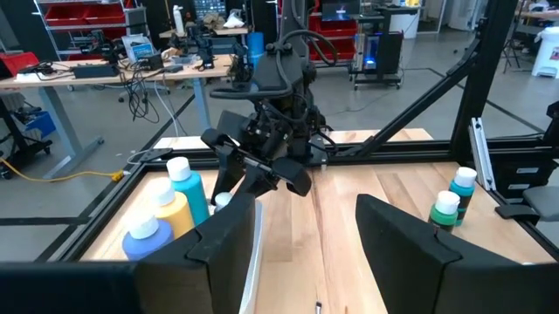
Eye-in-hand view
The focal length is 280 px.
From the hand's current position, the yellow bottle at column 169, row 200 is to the left.
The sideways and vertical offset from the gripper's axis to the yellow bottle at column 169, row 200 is 14.3cm to the left and 10.3cm down.
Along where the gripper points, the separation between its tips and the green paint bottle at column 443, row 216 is 24.7cm.
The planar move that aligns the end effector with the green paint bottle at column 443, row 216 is 21.5cm to the right and 15.4cm down.
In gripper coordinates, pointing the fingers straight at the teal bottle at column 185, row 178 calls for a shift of 13.6cm to the left and 9.2cm down.
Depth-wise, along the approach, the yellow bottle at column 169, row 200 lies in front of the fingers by 20.0cm.
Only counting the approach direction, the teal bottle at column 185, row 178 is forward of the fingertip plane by 23.9cm.
